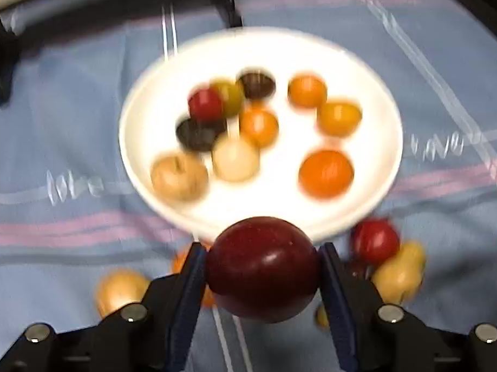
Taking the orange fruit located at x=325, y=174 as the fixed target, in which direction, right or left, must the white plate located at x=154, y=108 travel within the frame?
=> right
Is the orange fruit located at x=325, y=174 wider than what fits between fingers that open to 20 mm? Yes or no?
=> yes
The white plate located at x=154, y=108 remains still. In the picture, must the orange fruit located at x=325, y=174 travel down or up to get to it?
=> up
